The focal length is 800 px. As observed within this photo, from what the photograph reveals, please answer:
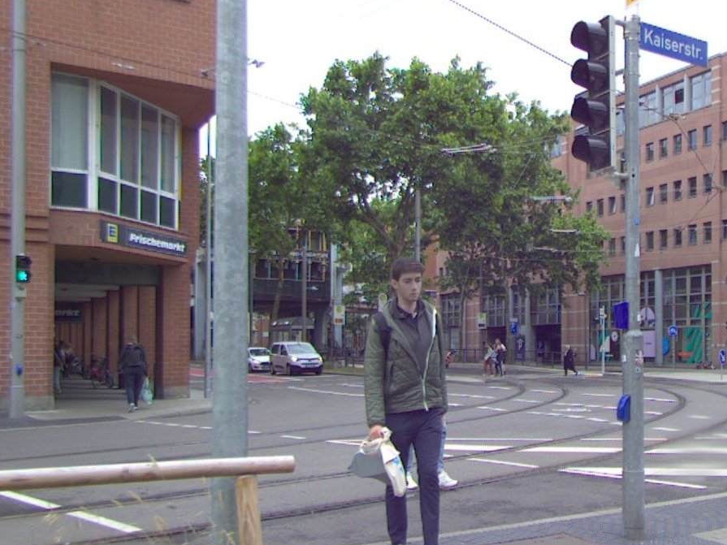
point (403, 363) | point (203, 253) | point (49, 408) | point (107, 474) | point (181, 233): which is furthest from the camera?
point (181, 233)

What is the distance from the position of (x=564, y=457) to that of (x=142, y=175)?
15511mm

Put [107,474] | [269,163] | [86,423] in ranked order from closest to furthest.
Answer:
[107,474] < [86,423] < [269,163]

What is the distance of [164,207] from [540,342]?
53.5 meters

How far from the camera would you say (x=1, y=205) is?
18467 millimetres

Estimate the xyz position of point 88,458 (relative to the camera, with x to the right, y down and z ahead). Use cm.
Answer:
(-342, 228, 1070)

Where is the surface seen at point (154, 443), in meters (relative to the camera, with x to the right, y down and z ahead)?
(-2.95, 2.39, 12.01)

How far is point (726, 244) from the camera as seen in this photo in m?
49.7

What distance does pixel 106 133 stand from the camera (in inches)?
828

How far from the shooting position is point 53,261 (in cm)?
2262

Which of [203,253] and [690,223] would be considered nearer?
[203,253]

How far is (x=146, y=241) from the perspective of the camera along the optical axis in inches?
843

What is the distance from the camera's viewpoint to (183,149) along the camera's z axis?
24.0m

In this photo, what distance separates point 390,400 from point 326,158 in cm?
3872

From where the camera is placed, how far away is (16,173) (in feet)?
58.9

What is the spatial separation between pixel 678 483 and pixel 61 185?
52.5 feet

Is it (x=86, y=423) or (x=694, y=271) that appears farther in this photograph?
(x=694, y=271)

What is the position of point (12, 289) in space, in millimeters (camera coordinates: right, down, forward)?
(-6977, 393, 17624)

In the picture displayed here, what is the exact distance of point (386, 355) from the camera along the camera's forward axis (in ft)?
16.5

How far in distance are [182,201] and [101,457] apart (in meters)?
14.0

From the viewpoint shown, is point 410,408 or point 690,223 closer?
point 410,408

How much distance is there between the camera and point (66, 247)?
68.7 ft

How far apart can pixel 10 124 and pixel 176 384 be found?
27.3 ft
